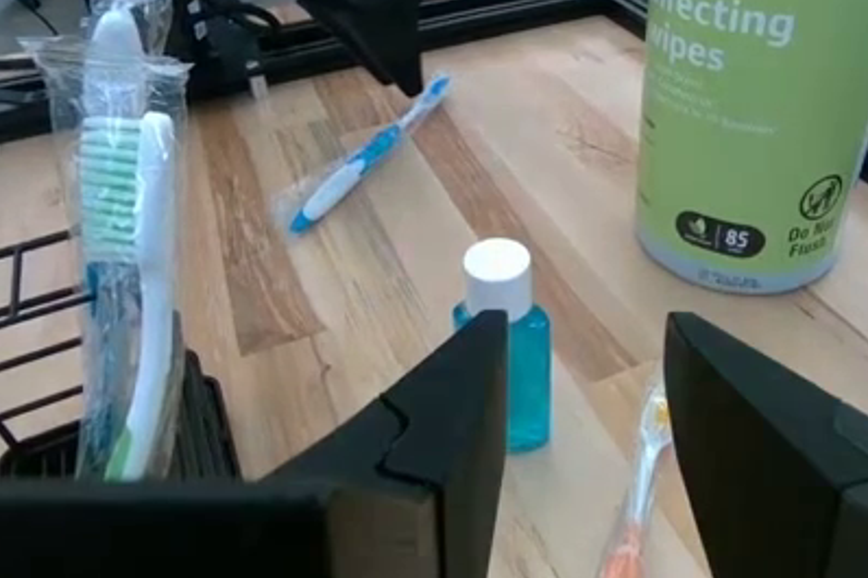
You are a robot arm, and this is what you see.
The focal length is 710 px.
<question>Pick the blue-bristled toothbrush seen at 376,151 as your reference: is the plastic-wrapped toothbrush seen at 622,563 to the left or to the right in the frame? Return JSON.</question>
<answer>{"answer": "right"}</answer>
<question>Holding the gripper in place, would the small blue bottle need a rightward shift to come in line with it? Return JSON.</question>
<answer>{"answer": true}</answer>
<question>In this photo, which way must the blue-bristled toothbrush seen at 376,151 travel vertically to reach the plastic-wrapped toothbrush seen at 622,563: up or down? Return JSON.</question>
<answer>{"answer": "down"}</answer>
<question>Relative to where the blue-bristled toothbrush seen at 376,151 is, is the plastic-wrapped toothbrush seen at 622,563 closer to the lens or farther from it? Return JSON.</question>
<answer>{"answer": "closer"}</answer>
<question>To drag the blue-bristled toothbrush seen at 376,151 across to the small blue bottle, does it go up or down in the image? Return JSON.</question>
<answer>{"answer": "down"}</answer>
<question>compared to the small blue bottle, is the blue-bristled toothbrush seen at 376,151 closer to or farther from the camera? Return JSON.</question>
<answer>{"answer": "farther"}</answer>
